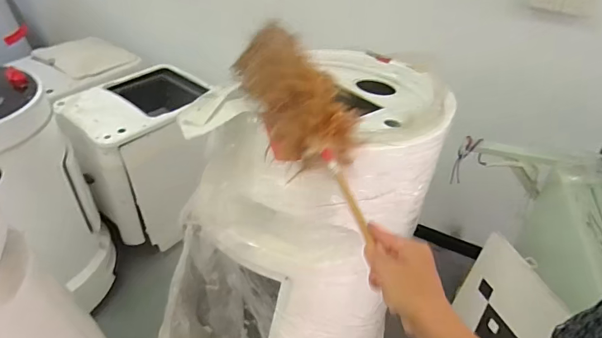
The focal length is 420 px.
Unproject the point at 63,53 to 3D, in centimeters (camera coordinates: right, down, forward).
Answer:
(-106.7, -52.0, 187.5)

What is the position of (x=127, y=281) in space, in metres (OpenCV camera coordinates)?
(-0.697, 0.453, 1.672)

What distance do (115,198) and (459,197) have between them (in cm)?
141.4

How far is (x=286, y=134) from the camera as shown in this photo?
2.035 feet

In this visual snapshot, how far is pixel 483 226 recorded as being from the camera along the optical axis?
5.787ft

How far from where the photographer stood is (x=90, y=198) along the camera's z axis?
150.8 cm

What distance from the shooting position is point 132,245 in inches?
65.93

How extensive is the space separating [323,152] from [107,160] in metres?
1.123

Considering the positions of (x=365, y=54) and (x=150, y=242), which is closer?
(x=365, y=54)

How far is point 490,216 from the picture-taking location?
1.729m

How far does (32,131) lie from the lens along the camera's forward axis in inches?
47.71

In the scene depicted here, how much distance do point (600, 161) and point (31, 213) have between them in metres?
1.574

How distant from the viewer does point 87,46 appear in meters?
1.901

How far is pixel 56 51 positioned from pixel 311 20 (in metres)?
1.262

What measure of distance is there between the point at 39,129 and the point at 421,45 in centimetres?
150.1

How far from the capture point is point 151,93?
1797mm

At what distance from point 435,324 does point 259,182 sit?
0.426 m

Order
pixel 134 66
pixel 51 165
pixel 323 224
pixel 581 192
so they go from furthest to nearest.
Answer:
pixel 134 66
pixel 51 165
pixel 581 192
pixel 323 224

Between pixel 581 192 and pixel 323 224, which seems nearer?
pixel 323 224

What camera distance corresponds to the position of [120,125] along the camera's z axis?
58.96 inches

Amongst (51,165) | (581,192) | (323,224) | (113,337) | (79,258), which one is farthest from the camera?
(113,337)

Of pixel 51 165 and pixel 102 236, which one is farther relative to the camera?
pixel 102 236

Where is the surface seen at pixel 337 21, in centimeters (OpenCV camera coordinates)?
(19.0, -77.9, 220.2)
